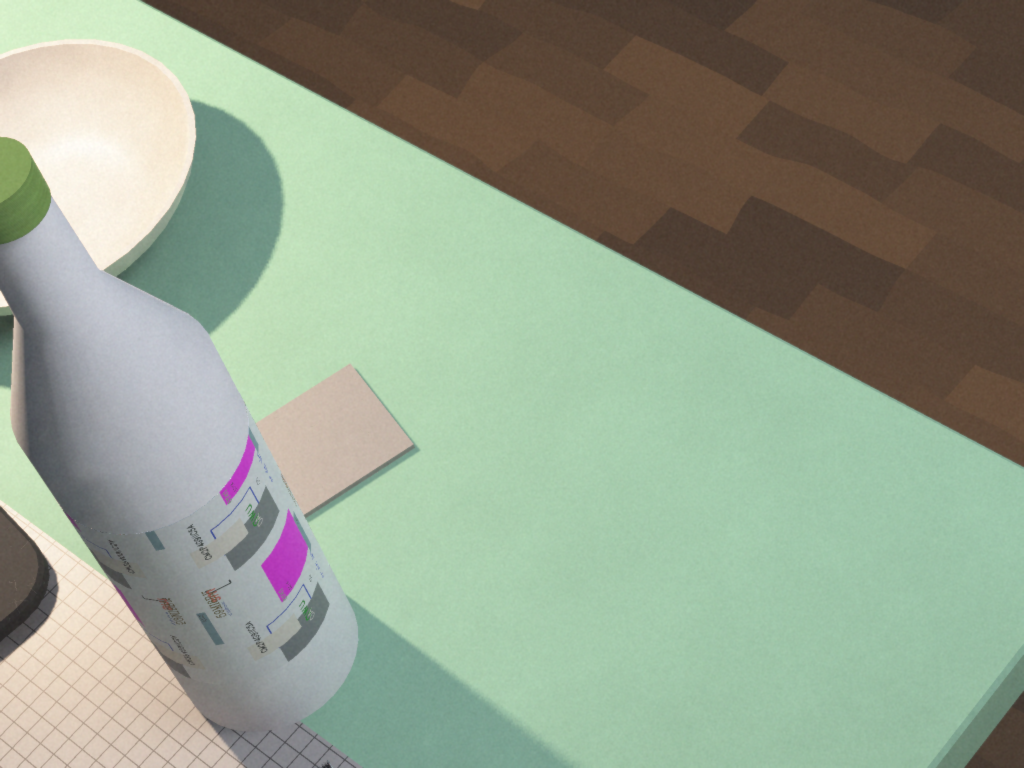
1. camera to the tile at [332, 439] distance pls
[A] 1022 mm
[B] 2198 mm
A
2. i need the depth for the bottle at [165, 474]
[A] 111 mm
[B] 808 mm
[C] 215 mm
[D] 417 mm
B
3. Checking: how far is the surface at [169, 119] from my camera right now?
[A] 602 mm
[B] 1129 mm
B
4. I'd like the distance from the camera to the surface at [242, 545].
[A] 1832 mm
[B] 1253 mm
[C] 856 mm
C
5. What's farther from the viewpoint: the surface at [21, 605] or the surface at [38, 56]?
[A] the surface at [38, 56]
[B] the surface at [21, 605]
A
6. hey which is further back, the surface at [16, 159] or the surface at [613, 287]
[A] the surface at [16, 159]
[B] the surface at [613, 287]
B
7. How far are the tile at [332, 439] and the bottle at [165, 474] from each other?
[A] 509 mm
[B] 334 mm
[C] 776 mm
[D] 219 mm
D
